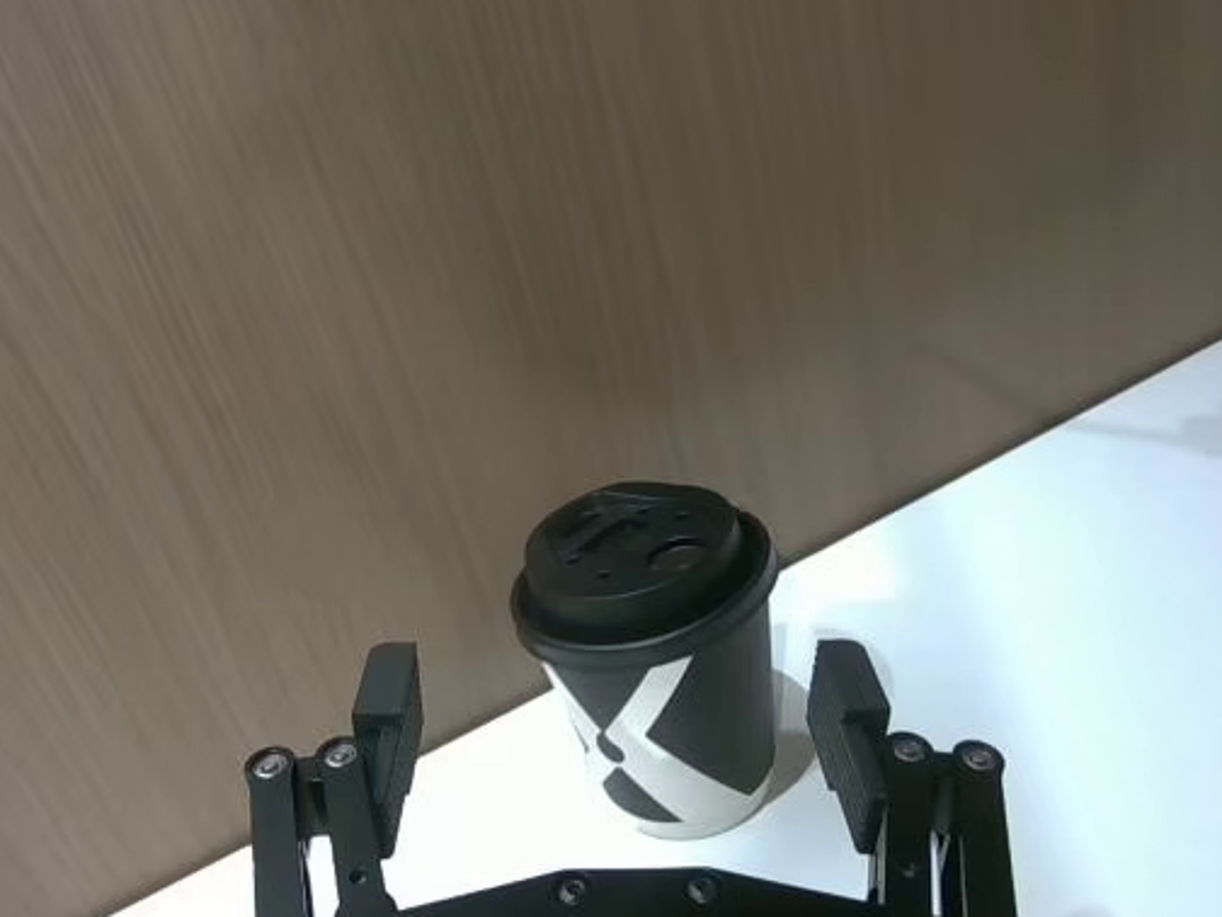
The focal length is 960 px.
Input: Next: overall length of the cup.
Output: 12.2 cm
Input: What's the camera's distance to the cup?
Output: 29.2 cm
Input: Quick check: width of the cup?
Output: 7.6 cm
